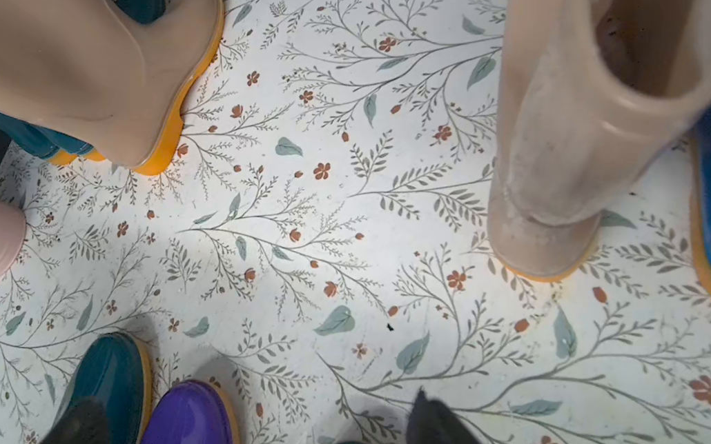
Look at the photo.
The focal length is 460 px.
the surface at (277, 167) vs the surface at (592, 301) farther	The surface at (277, 167).
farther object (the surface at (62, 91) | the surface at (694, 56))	The surface at (62, 91).
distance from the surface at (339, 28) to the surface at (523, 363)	32.2 centimetres.
